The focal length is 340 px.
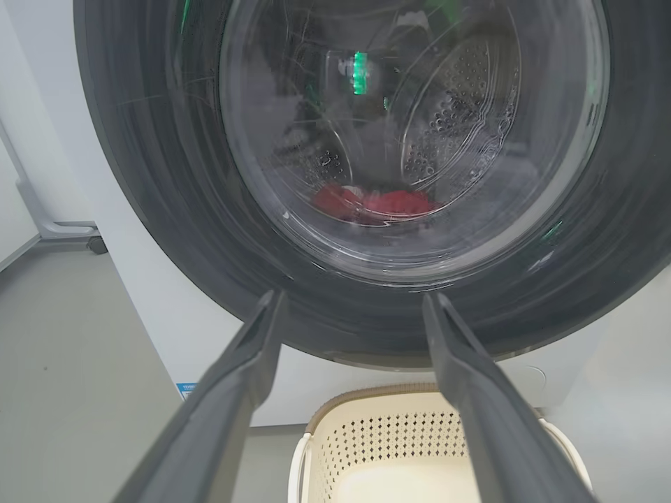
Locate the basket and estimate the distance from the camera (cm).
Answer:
(396,420), 42.5 cm

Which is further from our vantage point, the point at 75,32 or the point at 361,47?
the point at 361,47

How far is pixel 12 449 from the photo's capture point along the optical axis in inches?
20.45

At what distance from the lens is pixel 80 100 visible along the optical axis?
0.27 meters

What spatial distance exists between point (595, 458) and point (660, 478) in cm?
8.5

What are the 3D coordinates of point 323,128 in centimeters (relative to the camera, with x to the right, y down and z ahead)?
(-1.1, -12.1, 34.3)

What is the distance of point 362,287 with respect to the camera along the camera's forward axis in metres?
0.33

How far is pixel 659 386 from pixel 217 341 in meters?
0.74

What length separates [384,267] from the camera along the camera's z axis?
0.35 m

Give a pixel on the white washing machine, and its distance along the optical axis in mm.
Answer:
[145, 307], 380 mm

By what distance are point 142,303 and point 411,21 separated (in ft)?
1.24

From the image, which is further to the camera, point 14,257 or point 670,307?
point 14,257

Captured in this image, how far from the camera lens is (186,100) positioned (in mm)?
276

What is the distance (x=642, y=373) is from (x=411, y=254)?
57.7 centimetres

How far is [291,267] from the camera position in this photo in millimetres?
330

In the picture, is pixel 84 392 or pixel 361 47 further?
pixel 84 392

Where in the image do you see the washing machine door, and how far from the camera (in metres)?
[152,175], 0.273 metres

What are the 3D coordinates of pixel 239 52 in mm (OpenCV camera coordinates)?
(-75, -156, 278)

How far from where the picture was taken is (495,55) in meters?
0.29

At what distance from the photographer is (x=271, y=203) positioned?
339 mm
